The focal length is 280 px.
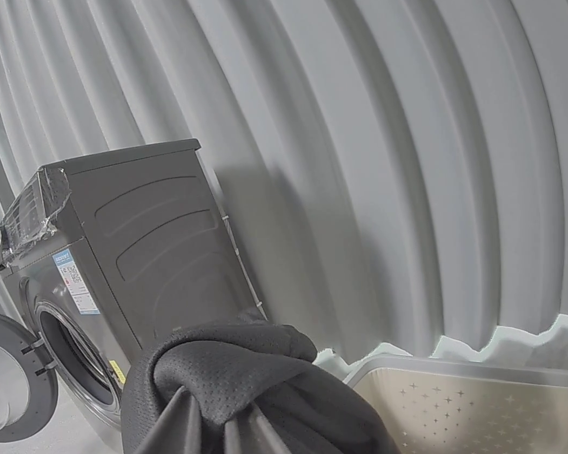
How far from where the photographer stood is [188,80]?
0.751m

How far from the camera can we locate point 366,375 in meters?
0.450

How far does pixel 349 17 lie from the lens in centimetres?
60.1

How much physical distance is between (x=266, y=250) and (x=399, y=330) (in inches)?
19.52

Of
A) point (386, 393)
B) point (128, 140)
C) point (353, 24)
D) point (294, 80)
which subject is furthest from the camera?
point (128, 140)

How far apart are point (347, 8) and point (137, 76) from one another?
0.680 m

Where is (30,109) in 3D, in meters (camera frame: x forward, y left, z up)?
(0.987, 1.245, 0.641)

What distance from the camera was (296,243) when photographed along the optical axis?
87.9cm

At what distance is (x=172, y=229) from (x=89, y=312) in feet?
0.732

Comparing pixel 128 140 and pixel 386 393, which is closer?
pixel 386 393

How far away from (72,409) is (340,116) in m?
1.620

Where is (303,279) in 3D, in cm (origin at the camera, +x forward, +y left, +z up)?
(92.3, -6.6, -17.1)

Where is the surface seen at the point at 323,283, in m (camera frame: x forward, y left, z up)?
(0.839, -0.121, -0.164)

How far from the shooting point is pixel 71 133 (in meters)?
0.997

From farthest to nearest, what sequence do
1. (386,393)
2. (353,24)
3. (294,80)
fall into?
(294,80), (353,24), (386,393)

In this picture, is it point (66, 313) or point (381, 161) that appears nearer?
point (66, 313)

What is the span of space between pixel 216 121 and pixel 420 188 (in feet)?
1.938

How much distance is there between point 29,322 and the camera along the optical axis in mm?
550

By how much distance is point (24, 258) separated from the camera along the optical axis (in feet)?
1.305

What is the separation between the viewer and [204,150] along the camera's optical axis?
2.591ft

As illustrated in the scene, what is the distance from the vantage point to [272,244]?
886 mm

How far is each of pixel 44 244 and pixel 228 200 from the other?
0.540 meters
